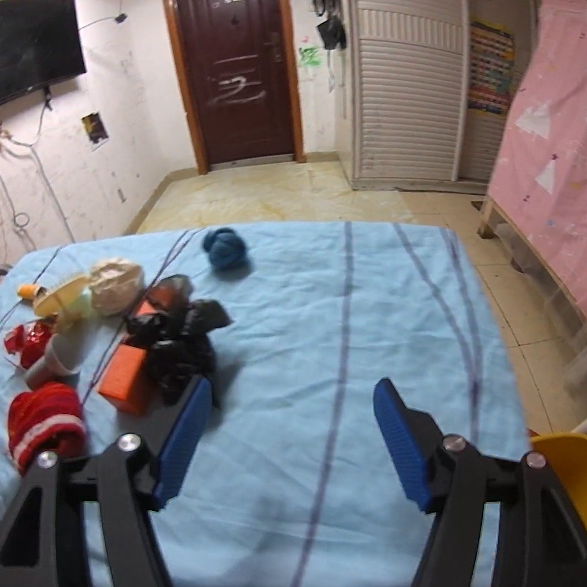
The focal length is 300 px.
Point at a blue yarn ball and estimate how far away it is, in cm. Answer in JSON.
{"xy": [227, 249], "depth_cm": 23.2}
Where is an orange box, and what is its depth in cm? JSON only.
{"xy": [126, 385], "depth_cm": 15.2}
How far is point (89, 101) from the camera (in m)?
1.11
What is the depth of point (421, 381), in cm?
16.4
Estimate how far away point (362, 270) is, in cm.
22.9
